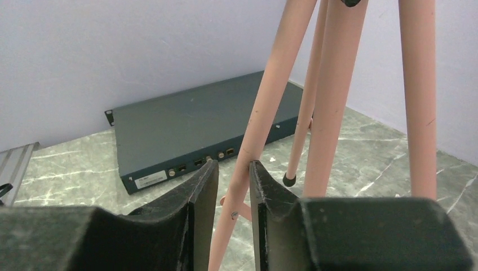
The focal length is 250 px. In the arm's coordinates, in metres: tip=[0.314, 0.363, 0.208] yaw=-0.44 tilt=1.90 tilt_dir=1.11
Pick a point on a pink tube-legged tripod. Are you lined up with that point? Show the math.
Pink tube-legged tripod: at (337, 34)
Spot straight below the gripper: (234, 169)
Gap right in the picture ≈ 0.056 m
Gap up in the picture ≈ 0.004 m
Picture right, in the arm's axes = (cos(yaw), sin(yaw)) = (cos(-0.44), sin(-0.44)) = (0.905, -0.426)
Picture up, in the arm's axes = (-sin(yaw), cos(yaw)) = (0.426, 0.905)
Move = gap right · picture right + gap up · picture up = 0.056 · (0.905, -0.426) + 0.004 · (0.426, 0.905) = (0.052, -0.020) m
Goal = tip + move = (0.314, 0.363) + (0.052, -0.020) = (0.366, 0.343) m
Distance to move = √(0.052² + (-0.020)²) = 0.056 m
Lined up (within 0.02 m)? 0.056 ≥ 0.02, so no
